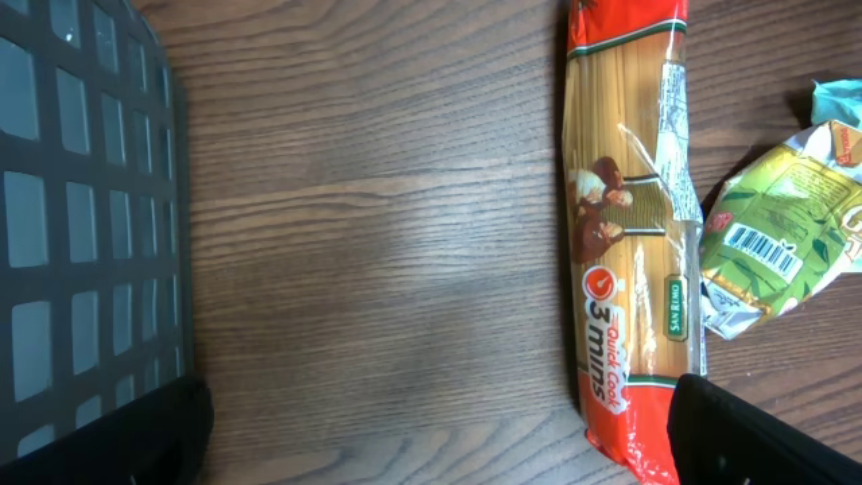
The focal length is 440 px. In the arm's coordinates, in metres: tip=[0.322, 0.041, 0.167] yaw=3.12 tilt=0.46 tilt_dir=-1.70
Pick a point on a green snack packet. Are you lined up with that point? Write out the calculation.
Green snack packet: at (783, 231)
Going straight down, the gripper lands at: (416, 300)
Gap right in the picture ≈ 0.200 m
Gap up in the picture ≈ 0.043 m
Picture right, in the arm's axes = (cos(yaw), sin(yaw)) = (cos(3.12), sin(3.12)) = (-1.000, 0.022)
Picture up, in the arm's axes = (-sin(yaw), cos(yaw)) = (-0.022, -1.000)
Move = gap right · picture right + gap up · picture up = 0.200 · (-1.000, 0.022) + 0.043 · (-0.022, -1.000) = (-0.201, -0.039) m
Goal = tip + move = (0.322, 0.041) + (-0.201, -0.039) = (0.121, 0.002) m
Distance to move = √((-0.201)² + (-0.039)²) = 0.205 m
Lined up (within 0.02 m)? 0.205 ≥ 0.02, so no
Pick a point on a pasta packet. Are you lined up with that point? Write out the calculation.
Pasta packet: at (636, 220)
Going straight down, the gripper lands at: (416, 300)
Gap right in the picture ≈ 0.110 m
Gap up in the picture ≈ 0.047 m
Picture right, in the arm's axes = (cos(yaw), sin(yaw)) = (cos(3.12), sin(3.12)) = (-1.000, 0.022)
Picture up, in the arm's axes = (-sin(yaw), cos(yaw)) = (-0.022, -1.000)
Move = gap right · picture right + gap up · picture up = 0.110 · (-1.000, 0.022) + 0.047 · (-0.022, -1.000) = (-0.111, -0.045) m
Goal = tip + move = (0.322, 0.041) + (-0.111, -0.045) = (0.211, -0.004) m
Distance to move = √((-0.111)² + (-0.045)²) = 0.120 m
Lined up (within 0.02 m)? 0.120 ≥ 0.02, so no
